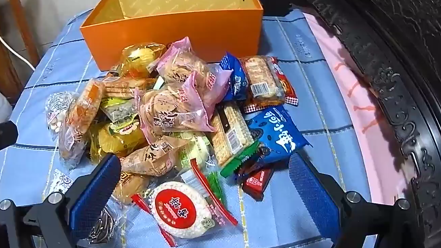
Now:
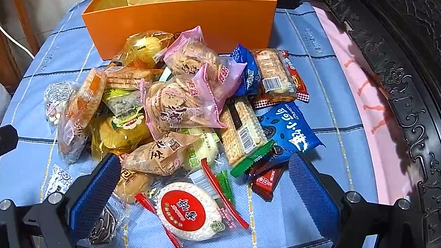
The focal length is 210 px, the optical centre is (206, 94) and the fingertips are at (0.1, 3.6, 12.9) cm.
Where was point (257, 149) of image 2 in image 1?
[244, 150]
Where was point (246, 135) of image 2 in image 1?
[233, 137]
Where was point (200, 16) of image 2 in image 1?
[192, 26]
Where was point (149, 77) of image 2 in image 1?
[143, 85]
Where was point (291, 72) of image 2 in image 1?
[280, 77]
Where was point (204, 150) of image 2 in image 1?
[195, 153]
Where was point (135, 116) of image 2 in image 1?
[131, 122]
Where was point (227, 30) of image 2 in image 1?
[218, 39]
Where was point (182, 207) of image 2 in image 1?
[175, 205]
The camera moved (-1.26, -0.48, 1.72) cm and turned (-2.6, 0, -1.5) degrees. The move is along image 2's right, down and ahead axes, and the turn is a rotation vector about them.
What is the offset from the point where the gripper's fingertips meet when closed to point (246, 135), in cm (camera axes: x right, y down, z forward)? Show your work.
Match in image 1: (233, 137)
Lens distortion: small
Corrected for the turn = (233, 137) rotated by (2.6, 0, 1.5) degrees = (232, 128)
Disparity in x = 232 - 246 = -14 px
Pixels from centre = 232 - 206 = 26 px
Depth = (focal length × move right - pixels from centre × move ahead) / disparity = (210 × (-1.26) - 26 × 1.72) / (-14) = (-264.6 - 44.72) / (-14) = -309.32 / (-14) = 22.1 cm
Right of the camera ≈ 4.3 cm
Down from the camera ≈ 4.5 cm
Offset = (right, down, depth) - fingertips = (4.3, 4.5, 22.1) - (0.1, 3.6, 12.9) = (4.2, 0.9, 9.2) cm
Would the fingertips close on that exact spot? no
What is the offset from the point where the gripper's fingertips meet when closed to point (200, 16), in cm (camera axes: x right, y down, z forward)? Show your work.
Match in image 1: (192, 26)
Lens distortion: small
Corrected for the turn = (192, 26) rotated by (2.6, 0, 1.5) degrees = (194, 15)
Disparity in x = 194 - 200 = -6 px, too small to triangulate
Estimated depth ≈ 31.7 cm
Right of the camera ≈ -1.0 cm
Down from the camera ≈ -12.4 cm
Offset = (right, down, depth) - fingertips = (-1.0, -12.4, 31.7) - (0.1, 3.6, 12.9) = (-1.1, -16.0, 18.8) cm
Would the fingertips close on that exact spot? no
